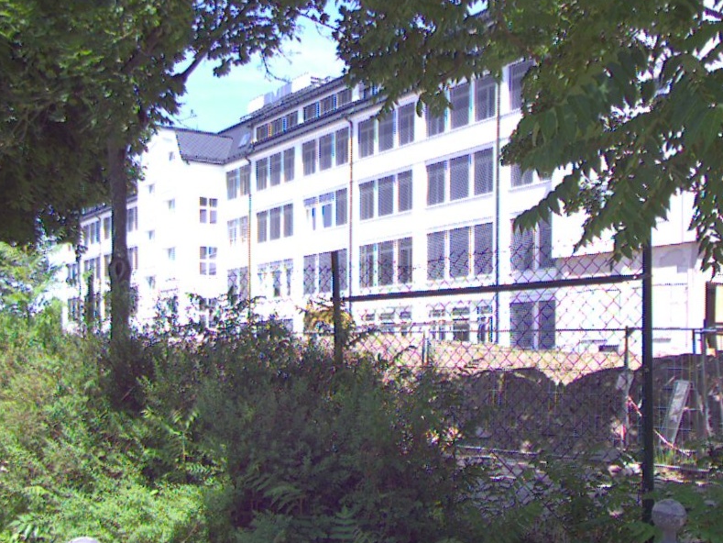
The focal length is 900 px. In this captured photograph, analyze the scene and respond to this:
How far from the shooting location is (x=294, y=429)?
4902mm

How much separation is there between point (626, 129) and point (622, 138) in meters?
0.12

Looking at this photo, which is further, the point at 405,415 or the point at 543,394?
the point at 543,394

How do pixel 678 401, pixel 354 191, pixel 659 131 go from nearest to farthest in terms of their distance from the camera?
1. pixel 659 131
2. pixel 678 401
3. pixel 354 191

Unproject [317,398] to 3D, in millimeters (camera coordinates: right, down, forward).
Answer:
(-279, 755, 5554)

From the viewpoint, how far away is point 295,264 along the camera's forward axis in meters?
64.4

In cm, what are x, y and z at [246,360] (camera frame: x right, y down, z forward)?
(-75, 54, 571)

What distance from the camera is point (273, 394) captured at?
495cm

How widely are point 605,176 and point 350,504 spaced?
7.32 ft

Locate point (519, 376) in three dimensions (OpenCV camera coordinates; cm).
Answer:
(284, 186, 1671)

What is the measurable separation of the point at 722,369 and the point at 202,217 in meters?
60.0

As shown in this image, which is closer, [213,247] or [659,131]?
[659,131]

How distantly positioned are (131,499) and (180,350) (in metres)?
1.55

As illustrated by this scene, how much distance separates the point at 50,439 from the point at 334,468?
80.5 inches

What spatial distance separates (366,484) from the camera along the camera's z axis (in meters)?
4.75

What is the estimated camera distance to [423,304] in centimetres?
5365

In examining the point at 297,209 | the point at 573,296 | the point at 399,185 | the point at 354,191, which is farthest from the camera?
the point at 297,209

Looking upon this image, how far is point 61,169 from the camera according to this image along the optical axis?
14.8 m

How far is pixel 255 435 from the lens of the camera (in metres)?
4.96

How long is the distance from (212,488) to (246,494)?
362mm

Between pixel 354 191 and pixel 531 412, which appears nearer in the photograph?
pixel 531 412

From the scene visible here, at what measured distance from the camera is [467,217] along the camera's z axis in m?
50.7

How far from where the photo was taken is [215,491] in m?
4.64
